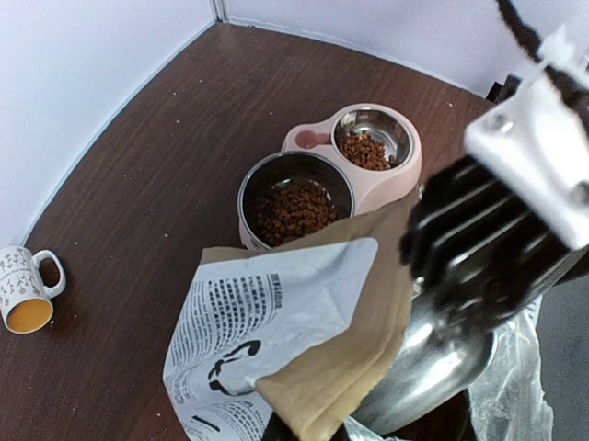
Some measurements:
Pick the farther one: the surface at (72, 253) or the surface at (440, 88).
(1) the surface at (440, 88)
(2) the surface at (72, 253)
(1)
What depth would a depth sensor at the camera report for the surface at (256, 245)?
(1) 60.6 inches
(2) 14.1 inches
(3) 29.2 inches
(2)
Which is nearer to us in this shot, the surface at (85, 330) or the surface at (409, 112)?
(1) the surface at (409, 112)
(2) the surface at (85, 330)
(2)
Tell me how far into the scene the surface at (332, 48) sits, measured from the camera.
(1) 22.8 inches
(2) 129.3 inches
(3) 40.7 inches
(4) 72.5 inches
(1)
Report the depth value at the surface at (201, 113).
(1) 20.3 inches
(2) 12.3 inches
(3) 33.4 inches
(1)
